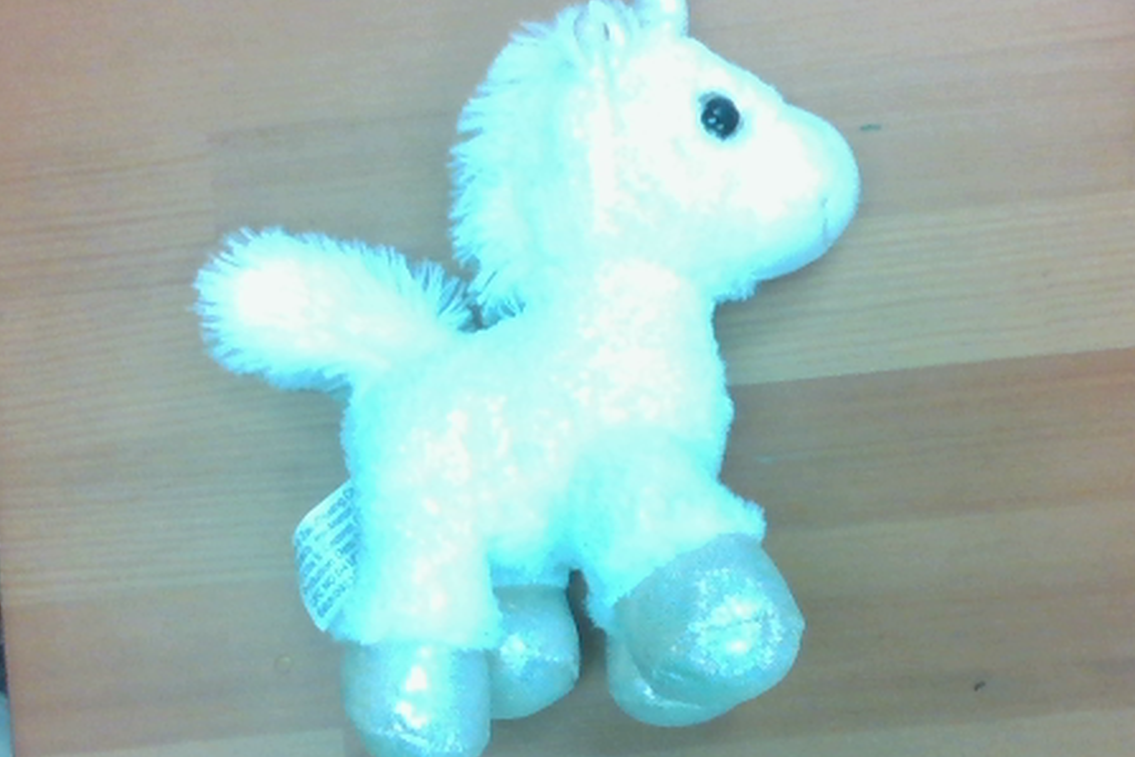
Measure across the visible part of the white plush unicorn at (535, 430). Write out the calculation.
Actual size ≈ 16.1 cm
Opposite edges: (356, 561), (858, 197)
Apparent size = √((858 − 356)² + (561 − 197)²) = 620 px
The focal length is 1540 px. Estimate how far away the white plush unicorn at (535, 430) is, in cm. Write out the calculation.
Distance = focal length × actual size ÷ apparent size = 1540 × 16.1 ÷ 620 = 40.0 cm
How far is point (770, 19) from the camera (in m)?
0.44
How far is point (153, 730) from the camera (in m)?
0.44
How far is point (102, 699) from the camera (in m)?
0.44
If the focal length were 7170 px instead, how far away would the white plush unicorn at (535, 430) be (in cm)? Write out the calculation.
Distance = focal length × actual size ÷ apparent size = 7170 × 16.1 ÷ 620 = 186.2 cm
